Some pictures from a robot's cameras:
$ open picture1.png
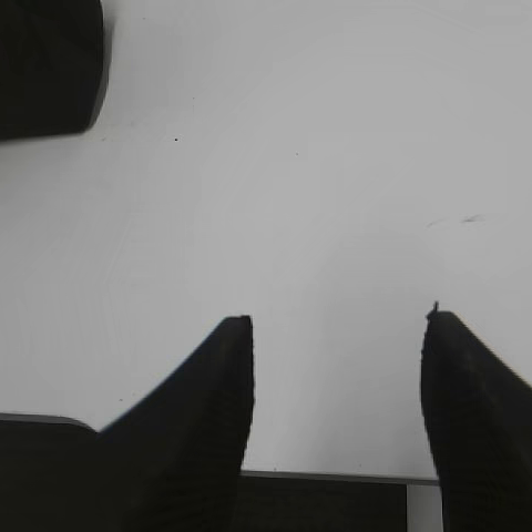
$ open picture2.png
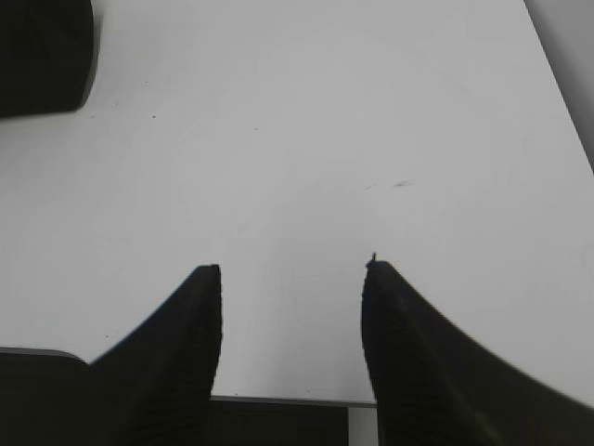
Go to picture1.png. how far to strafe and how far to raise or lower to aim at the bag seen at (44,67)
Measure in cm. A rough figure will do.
left: 16 cm, up: 4 cm
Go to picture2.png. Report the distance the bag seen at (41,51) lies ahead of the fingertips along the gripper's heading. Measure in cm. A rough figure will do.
about 21 cm
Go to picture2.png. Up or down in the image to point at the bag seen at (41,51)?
up
